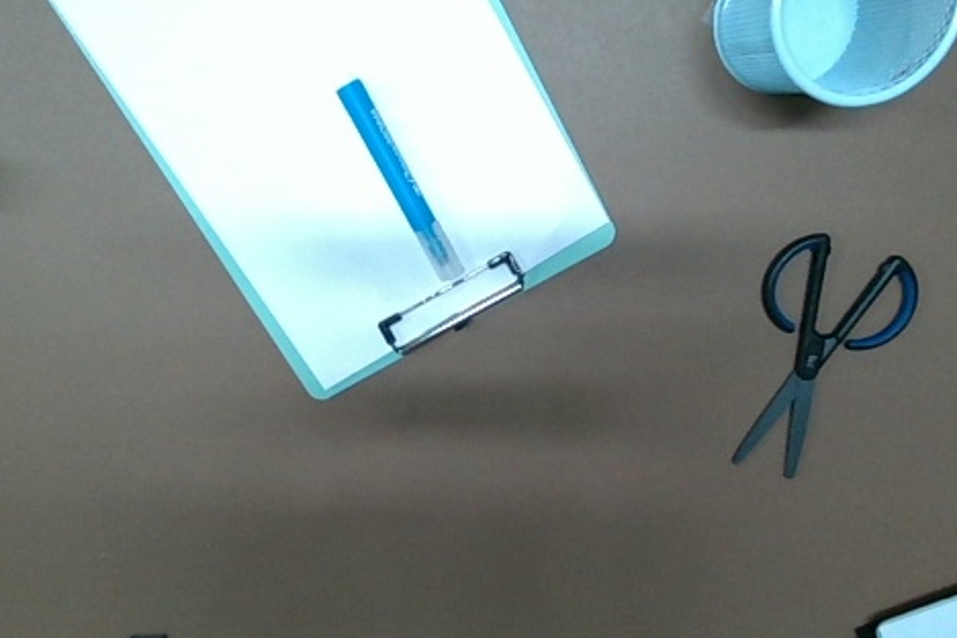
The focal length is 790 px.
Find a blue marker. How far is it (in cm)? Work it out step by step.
Position in the image: (356, 99)
Edges: (348, 85), (454, 279)
Apparent size = √((454 − 348)² + (279 − 85)²) = 221 px
True size ≈ 12.9 cm
Depth = focal length × true size / apparent size = 790 × 12.9 / 221 = 46.1 cm
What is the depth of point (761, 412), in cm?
52.3
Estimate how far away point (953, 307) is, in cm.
50.0
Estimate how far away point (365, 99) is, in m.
0.45
